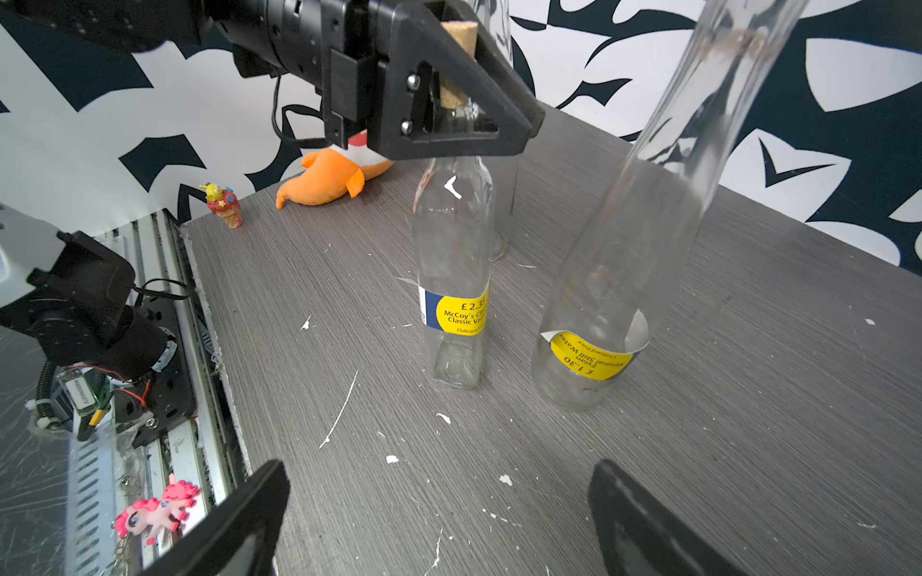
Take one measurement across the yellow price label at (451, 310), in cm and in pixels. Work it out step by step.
Real size ≈ 5.0 cm
Opposite edges: (421, 310), (486, 312)
Size in pixels = √((486 − 421)² + (312 − 310)²) = 65 px
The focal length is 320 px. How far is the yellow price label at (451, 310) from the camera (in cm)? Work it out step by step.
Depth = focal length × real size ÷ size in pixels = 320 × 5.0 ÷ 65 = 24.6 cm
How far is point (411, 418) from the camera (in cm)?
31.9
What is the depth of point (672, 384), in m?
0.317
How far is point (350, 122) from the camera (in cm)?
16.9
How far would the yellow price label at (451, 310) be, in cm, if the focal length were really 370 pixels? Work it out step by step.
Depth = focal length × real size ÷ size in pixels = 370 × 5.0 ÷ 65 = 28.5 cm
